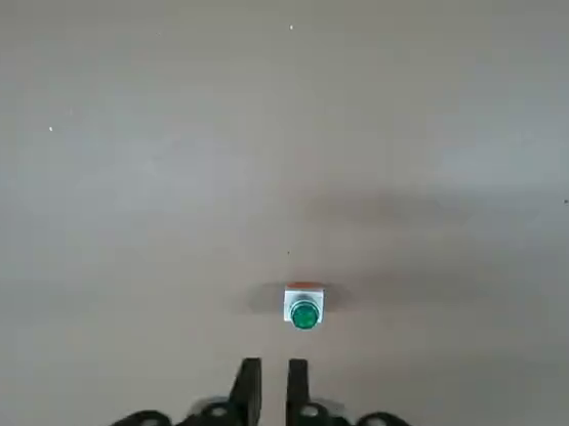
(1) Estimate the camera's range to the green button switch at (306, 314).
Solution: The green button switch at (306, 314) sits about 34.9 centimetres away.
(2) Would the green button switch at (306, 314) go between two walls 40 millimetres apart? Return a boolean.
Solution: True
